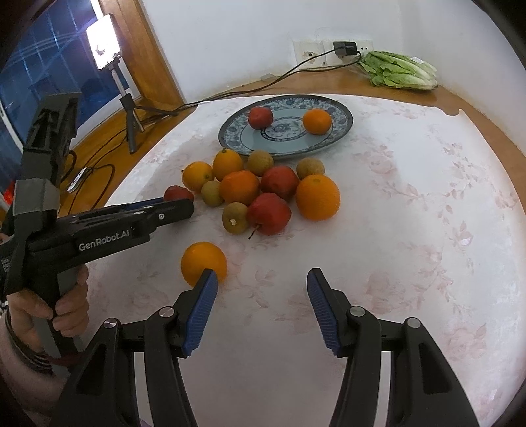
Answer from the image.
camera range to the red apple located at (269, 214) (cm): 14
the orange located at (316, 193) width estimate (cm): 3
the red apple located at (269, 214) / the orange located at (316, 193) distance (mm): 37
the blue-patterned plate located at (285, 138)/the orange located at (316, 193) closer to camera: orange
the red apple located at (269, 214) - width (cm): 3
